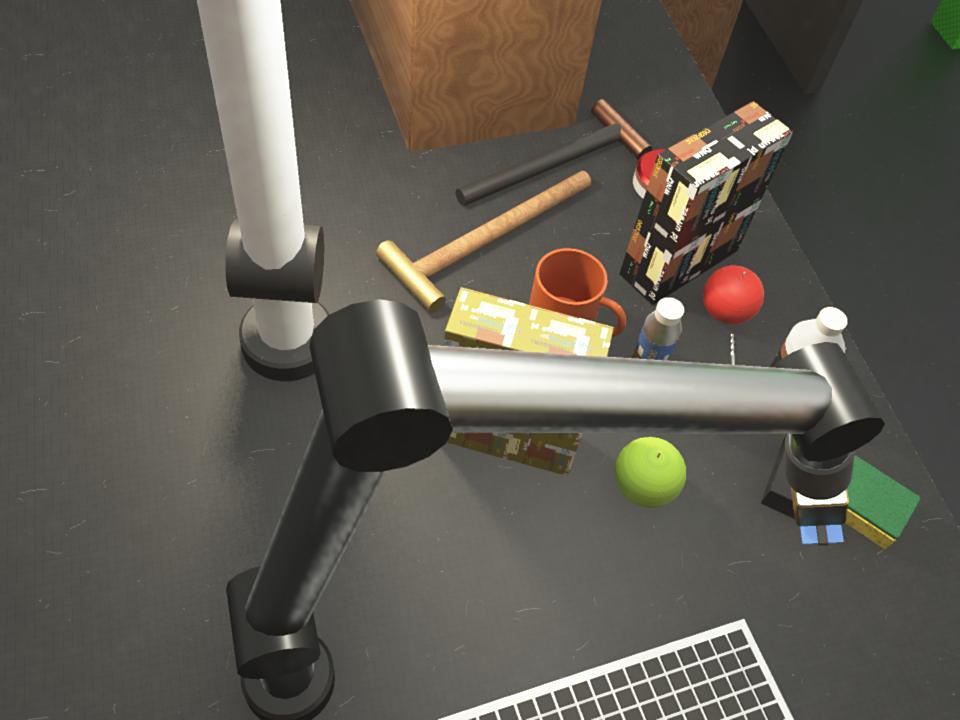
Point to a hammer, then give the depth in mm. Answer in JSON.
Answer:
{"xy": [560, 155], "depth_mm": 1322}

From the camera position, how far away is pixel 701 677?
3.065 feet

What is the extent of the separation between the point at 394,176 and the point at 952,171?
2124 mm

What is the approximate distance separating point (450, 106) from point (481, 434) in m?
0.492

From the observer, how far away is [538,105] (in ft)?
4.390

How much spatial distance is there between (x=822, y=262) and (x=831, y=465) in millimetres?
1883

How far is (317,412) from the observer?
1.085 meters

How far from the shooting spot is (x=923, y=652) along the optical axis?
985 millimetres

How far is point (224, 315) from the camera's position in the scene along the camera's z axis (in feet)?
3.774

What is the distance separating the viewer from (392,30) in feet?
4.175

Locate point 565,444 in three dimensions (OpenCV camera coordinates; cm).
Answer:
(9.1, 9.0, 101.3)

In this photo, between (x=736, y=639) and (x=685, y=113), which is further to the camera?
(x=685, y=113)

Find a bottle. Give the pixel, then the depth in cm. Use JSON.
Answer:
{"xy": [660, 331], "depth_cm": 108.6}

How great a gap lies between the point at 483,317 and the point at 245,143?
0.269m

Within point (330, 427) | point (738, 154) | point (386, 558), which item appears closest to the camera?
point (330, 427)

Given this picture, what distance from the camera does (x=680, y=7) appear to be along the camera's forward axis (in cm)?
255.1

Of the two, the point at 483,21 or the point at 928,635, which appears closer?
the point at 928,635

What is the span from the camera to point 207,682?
2.981 feet

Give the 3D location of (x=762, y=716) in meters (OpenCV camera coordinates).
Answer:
(0.272, 0.343, 0.918)
